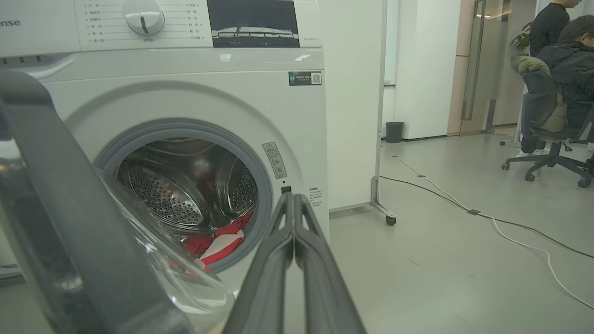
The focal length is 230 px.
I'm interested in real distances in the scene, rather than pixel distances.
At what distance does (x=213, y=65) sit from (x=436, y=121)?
3.91 meters

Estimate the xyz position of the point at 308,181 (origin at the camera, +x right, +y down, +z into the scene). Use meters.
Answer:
(0.023, 0.006, 0.475)

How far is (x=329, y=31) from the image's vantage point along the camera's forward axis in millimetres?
954

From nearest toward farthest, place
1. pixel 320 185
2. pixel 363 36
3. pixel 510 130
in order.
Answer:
1. pixel 320 185
2. pixel 363 36
3. pixel 510 130

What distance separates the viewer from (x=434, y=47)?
301.8cm

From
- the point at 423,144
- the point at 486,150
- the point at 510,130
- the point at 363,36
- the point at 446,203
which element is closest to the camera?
the point at 363,36

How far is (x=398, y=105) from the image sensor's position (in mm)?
3402

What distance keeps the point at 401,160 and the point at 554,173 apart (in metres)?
1.28

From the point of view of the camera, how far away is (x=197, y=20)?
1.142 feet

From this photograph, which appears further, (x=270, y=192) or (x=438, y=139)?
(x=438, y=139)

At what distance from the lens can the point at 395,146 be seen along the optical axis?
3.22 metres

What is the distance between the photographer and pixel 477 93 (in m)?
3.48

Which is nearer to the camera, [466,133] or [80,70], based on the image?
[80,70]

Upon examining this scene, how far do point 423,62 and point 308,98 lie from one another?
3456mm

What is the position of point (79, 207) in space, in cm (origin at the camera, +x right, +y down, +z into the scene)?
(-10.1, 1.3, 10.1)

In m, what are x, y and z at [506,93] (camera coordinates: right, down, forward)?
(3.448, -1.427, 3.615)

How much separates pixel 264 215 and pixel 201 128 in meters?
0.21

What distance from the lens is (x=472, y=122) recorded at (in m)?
3.65

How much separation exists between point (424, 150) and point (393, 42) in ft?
5.17

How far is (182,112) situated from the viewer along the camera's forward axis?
0.38m

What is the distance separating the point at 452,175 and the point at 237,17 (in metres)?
2.19

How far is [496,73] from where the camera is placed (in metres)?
3.43

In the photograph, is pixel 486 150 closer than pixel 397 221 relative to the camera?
No
